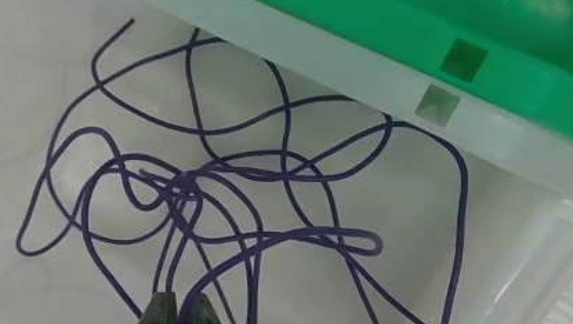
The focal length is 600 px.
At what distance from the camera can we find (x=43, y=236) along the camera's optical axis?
23.8cm

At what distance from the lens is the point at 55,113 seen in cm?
22.4

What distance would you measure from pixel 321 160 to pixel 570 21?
0.083 m

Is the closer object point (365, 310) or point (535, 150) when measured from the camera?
point (535, 150)

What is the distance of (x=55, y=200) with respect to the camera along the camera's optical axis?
0.234 metres

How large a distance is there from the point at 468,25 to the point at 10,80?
14.5 centimetres

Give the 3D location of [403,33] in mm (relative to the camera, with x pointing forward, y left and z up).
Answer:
(129, -23, 25)

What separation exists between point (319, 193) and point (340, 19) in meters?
0.091

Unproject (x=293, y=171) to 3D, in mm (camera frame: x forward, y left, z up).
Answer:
(214, -2, -4)

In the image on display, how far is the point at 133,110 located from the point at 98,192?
3.6 centimetres

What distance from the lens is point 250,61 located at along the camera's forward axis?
212 mm

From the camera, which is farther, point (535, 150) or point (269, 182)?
point (269, 182)

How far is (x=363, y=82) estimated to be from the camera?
0.437 ft

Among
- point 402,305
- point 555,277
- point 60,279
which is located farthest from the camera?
point 60,279

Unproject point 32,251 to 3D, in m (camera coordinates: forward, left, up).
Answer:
(0.240, 0.109, -0.038)

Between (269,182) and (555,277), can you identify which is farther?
(269,182)

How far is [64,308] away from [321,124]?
0.133 m

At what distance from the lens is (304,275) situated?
218 millimetres

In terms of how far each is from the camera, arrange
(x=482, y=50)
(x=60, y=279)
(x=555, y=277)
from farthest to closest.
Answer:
(x=60, y=279) → (x=555, y=277) → (x=482, y=50)

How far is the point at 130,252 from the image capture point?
9.06 inches

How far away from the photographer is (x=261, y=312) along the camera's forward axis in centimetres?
22.2

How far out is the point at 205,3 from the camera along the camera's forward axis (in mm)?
138
